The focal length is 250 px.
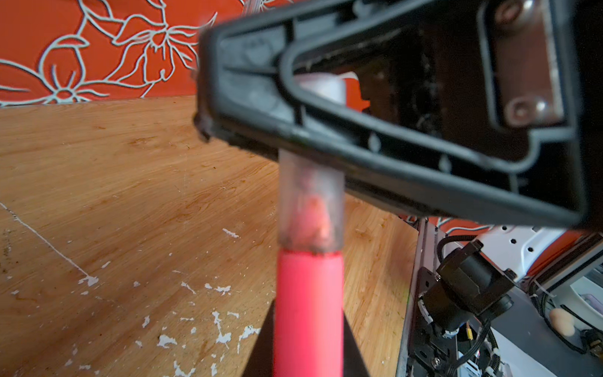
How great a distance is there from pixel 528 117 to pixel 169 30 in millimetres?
741

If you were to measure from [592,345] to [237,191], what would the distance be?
2.623ft

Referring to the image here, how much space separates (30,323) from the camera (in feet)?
0.790

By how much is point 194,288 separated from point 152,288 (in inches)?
1.84

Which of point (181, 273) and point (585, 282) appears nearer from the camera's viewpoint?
point (181, 273)

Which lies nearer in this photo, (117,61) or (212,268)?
(212,268)

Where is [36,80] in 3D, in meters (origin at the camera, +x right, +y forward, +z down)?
(-0.491, 0.444, -0.186)

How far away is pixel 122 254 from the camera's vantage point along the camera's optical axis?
316 mm

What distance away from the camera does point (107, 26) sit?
0.484 meters

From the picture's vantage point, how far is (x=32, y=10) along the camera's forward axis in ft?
1.280

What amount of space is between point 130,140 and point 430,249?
26.83 inches

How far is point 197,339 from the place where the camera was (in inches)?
3.52

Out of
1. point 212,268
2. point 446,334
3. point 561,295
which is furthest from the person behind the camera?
point 561,295

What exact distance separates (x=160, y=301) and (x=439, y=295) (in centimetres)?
39.5

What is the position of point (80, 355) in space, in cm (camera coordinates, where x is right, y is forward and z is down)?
(-20.2, 23.9, 14.2)

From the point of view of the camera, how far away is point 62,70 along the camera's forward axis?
46.5 cm

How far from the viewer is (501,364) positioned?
430 mm

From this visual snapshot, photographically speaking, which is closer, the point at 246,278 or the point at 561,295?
the point at 246,278

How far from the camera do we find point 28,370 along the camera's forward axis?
0.724 ft

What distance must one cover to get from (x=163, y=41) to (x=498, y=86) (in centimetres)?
73.1

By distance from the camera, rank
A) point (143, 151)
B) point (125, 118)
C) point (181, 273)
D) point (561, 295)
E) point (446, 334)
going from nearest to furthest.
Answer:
point (181, 273), point (446, 334), point (143, 151), point (125, 118), point (561, 295)

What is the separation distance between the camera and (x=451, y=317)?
0.395 meters

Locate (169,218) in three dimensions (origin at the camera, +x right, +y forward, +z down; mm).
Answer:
(-200, 381, 41)
